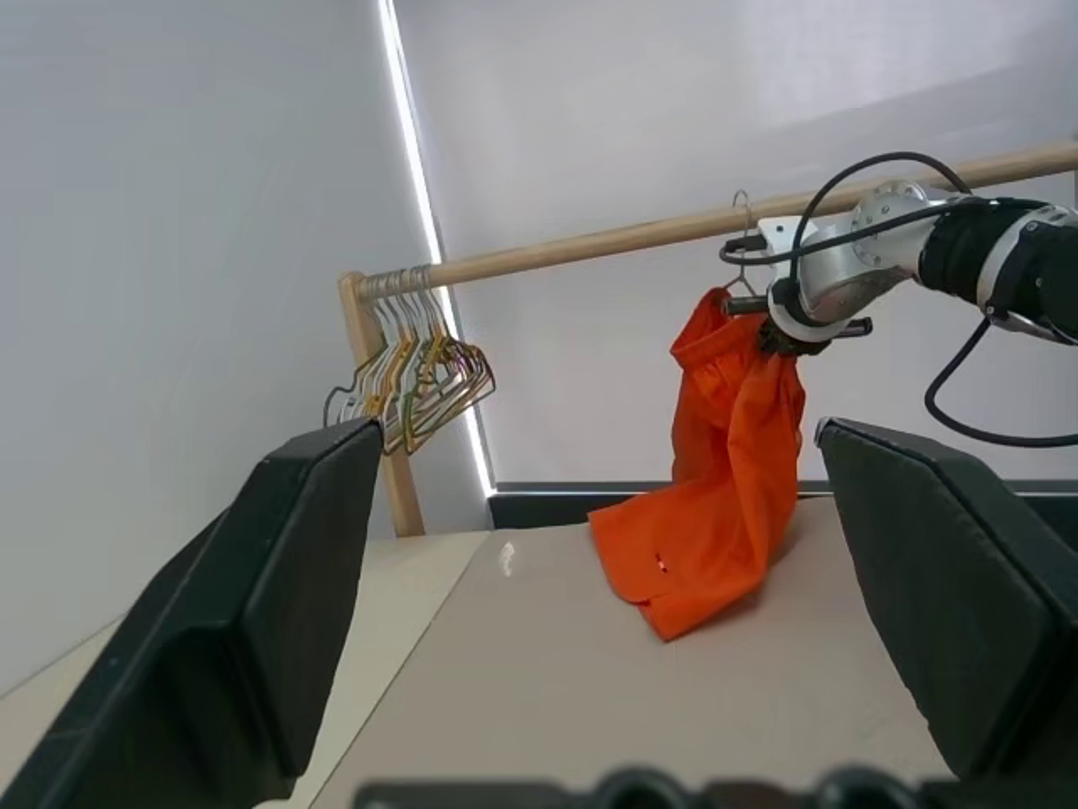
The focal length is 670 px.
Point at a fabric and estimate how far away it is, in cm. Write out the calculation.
Position in the image: (691, 546)
Opposite edges: (643, 615), (770, 356)
Size in the image = √((770 − 643)² + (615 − 356)²) = 288 px
True size ≈ 25.1 cm
Distance from the camera = focal length × true size ÷ size in the image = 670 × 25.1 ÷ 288 = 58.4 cm
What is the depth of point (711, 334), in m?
0.611
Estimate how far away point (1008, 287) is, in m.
0.363
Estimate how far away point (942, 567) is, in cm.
7.4
